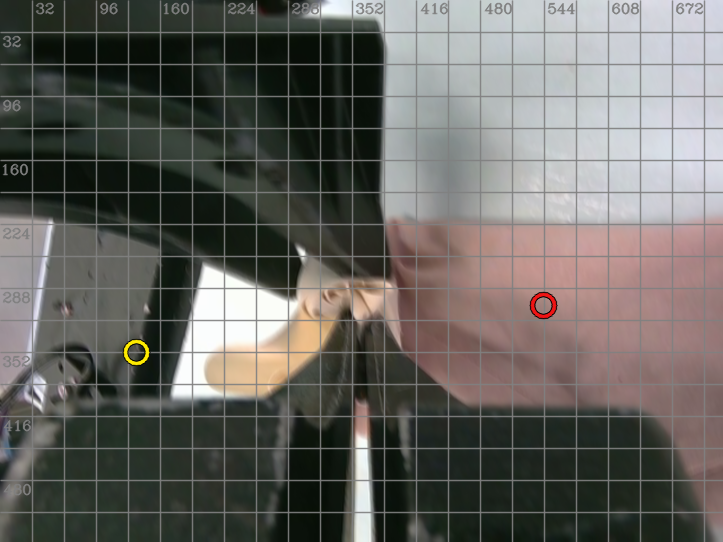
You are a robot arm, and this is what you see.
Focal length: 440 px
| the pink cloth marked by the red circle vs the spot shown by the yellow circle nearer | The pink cloth marked by the red circle |
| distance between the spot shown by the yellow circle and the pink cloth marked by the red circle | 25 cm |
